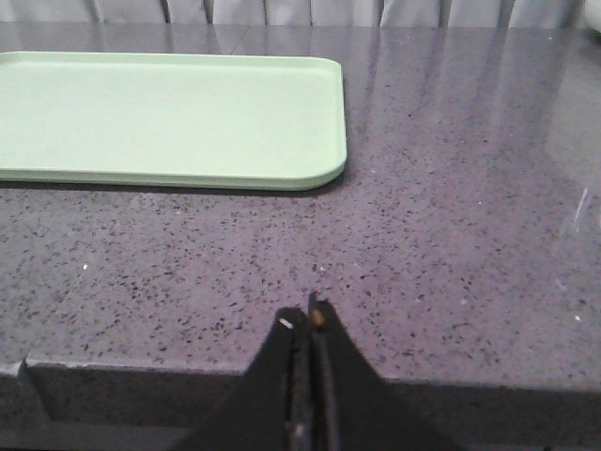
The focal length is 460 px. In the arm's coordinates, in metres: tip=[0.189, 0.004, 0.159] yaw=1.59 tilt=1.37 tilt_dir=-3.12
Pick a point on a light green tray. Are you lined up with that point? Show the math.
Light green tray: pixel (255, 122)
Spot straight below the gripper: below the image
Offset right in the image ≈ -0.039 m
Offset up in the image ≈ 0.278 m
Image right, in the arm's axes = (cos(yaw), sin(yaw)) = (cos(1.59), sin(1.59)) = (-0.019, 1.000)
Image up, in the arm's axes = (-sin(yaw), cos(yaw)) = (-1.000, -0.019)
Move = offset right × image right + offset up × image up = -0.039 × (-0.019, 1.000) + 0.278 × (-1.000, -0.019) = (-0.277, -0.044) m
Target = tip + move = (0.189, 0.004) + (-0.277, -0.044) = (-0.088, -0.040) m
Length of the move = √((-0.277)² + (-0.044)²) = 0.280 m
Lined up (within 0.02 m)? 0.280 ≥ 0.02, so no
